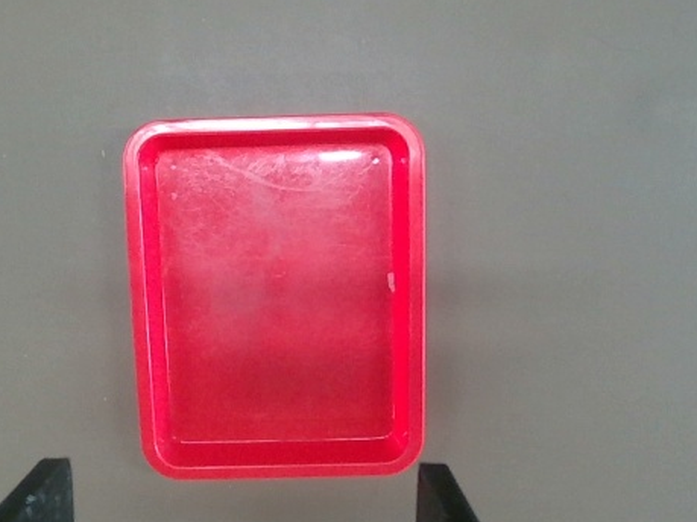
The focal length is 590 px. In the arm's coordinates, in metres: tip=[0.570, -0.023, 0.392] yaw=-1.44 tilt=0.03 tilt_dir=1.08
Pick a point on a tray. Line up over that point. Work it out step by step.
Tray: at (269, 305)
Spot straight below the gripper: (283, 283)
Gap right in the picture ≈ -0.013 m
Gap up in the picture ≈ -0.021 m
Picture right, in the arm's axes = (cos(yaw), sin(yaw)) = (cos(-1.44), sin(-1.44)) = (0.130, -0.991)
Picture up, in the arm's axes = (-sin(yaw), cos(yaw)) = (0.991, 0.130)
Move = gap right * picture right + gap up * picture up = -0.013 * (0.130, -0.991) + (-0.021) * (0.991, 0.130) = (-0.023, 0.010) m
Goal = tip + move = (0.570, -0.023) + (-0.023, 0.010) = (0.547, -0.013) m
Length of the move = sqrt((-0.023)^2 + 0.010^2) = 0.025 m
Lined up before the move (within 0.02 m)? 0.025 >= 0.02, so no
